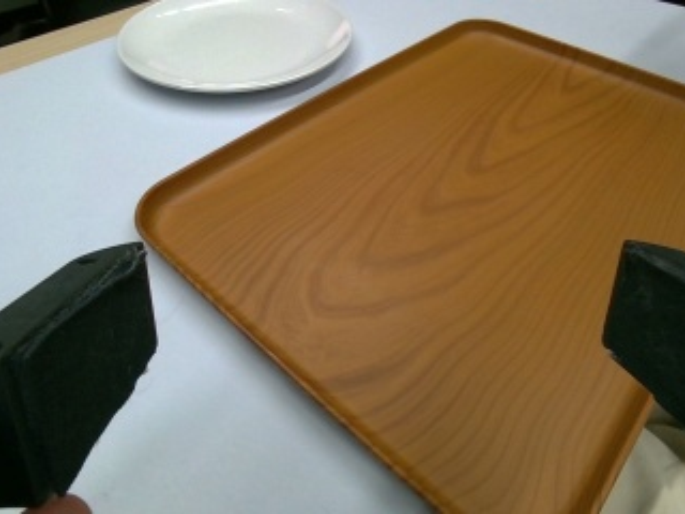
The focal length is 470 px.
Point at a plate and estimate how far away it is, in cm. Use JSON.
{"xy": [236, 39], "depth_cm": 42.2}
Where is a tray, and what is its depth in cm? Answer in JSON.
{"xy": [450, 247], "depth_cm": 25.9}
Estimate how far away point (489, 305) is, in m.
0.234
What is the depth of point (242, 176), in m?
0.296
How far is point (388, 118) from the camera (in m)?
0.340
